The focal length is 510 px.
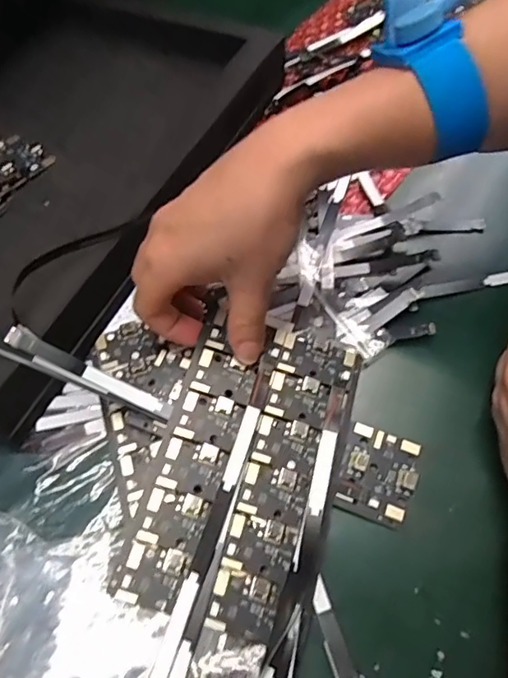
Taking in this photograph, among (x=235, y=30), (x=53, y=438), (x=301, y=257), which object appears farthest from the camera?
(x=235, y=30)

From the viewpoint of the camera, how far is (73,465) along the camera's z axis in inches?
9.45

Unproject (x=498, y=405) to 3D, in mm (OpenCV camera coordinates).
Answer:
(104, 28, 217)

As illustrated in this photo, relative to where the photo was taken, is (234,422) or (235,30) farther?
(235,30)

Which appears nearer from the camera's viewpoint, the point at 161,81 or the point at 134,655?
the point at 134,655

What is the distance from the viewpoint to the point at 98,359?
10.32 inches

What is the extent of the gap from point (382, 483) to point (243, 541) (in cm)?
6.7

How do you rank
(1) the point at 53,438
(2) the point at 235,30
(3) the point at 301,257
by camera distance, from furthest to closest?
(2) the point at 235,30
(3) the point at 301,257
(1) the point at 53,438

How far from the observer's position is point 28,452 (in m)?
0.243

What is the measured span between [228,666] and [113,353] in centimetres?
15.0

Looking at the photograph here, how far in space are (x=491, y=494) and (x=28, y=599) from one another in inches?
7.89

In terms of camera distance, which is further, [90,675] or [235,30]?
[235,30]

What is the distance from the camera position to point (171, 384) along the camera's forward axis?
24.7 cm

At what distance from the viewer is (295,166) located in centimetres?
18.7

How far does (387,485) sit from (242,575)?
75mm

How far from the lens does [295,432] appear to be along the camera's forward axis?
0.233m

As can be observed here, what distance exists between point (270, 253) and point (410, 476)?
0.389 feet

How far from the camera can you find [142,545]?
207mm

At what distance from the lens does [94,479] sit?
23.6 centimetres

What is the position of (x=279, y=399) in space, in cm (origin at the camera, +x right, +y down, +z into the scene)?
(1.2, 2.8, 23.9)

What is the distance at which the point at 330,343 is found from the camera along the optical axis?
10.06 inches

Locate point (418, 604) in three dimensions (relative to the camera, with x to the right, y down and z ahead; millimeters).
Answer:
(67, 108, 208)
